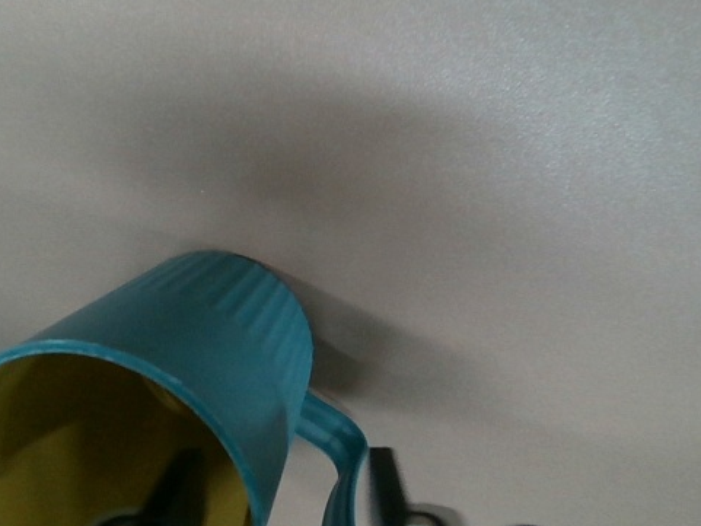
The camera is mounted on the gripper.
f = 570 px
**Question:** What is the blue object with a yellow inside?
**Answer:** A mug

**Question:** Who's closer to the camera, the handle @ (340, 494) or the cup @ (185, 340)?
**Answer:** The cup

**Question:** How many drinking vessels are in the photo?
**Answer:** There is one drinking vessel.

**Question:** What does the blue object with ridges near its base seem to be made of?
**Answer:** It seems to be made of plastic.

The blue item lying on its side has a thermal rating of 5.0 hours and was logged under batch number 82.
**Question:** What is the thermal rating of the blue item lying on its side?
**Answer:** 5.0 hours

